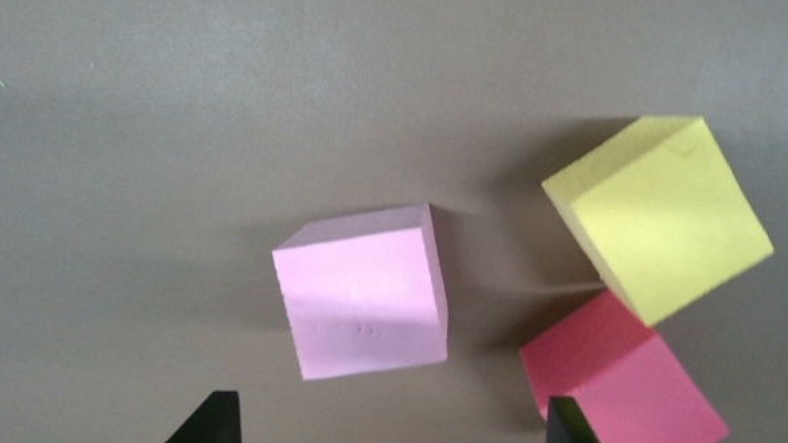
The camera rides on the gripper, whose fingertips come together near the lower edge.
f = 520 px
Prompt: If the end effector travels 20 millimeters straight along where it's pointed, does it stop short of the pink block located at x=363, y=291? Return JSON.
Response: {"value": true}

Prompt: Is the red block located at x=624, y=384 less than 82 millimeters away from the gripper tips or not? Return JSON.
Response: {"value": false}

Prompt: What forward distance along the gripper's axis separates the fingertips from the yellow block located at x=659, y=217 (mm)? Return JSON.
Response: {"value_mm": 48}

